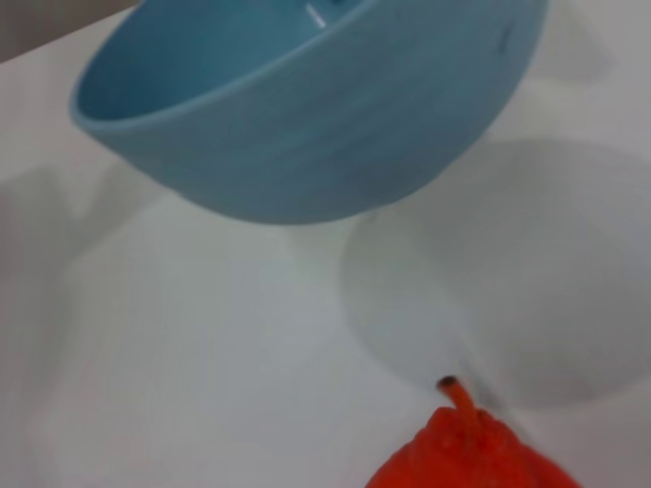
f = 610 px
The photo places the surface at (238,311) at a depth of 284 millimeters.
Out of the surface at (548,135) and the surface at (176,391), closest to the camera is the surface at (176,391).
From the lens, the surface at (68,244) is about 357 millimeters away.
